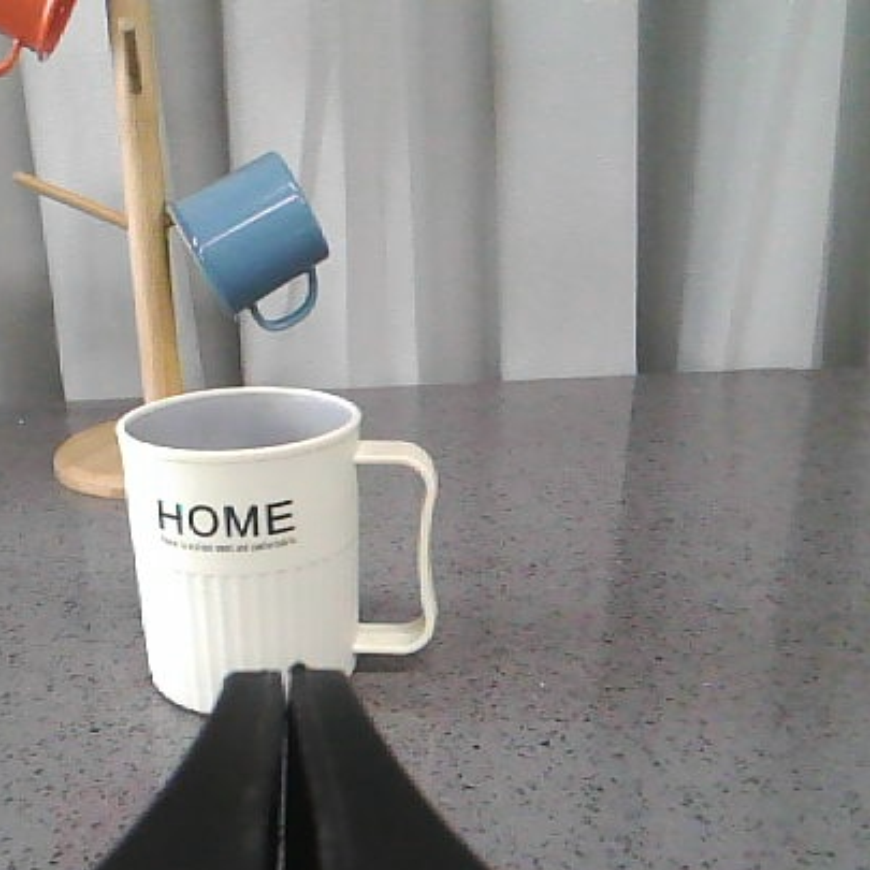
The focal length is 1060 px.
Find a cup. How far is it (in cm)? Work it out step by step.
Location: (248, 226)
Opposite edges: (206, 277), (317, 220)
Apparent span = √((317 - 206)² + (277 - 220)²) = 125 px
True span ≈ 6.8 cm
Depth = focal length · true span / apparent span = 1060 · 6.8 / 125 = 57.7 cm
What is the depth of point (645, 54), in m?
0.682
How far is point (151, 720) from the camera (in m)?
0.363
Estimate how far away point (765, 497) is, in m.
0.525
